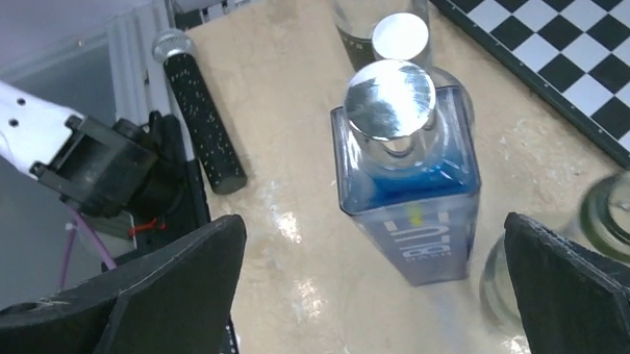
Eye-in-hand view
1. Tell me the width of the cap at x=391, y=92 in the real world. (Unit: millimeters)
Best guess: 32 mm.
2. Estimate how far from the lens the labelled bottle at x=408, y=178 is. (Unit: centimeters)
The labelled bottle at x=408, y=178 sits about 18.7 cm away.
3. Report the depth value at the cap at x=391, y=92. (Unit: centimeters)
16.2 cm from the camera.
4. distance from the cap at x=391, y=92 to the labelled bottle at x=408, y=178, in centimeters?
Straight line: 4.0 cm.
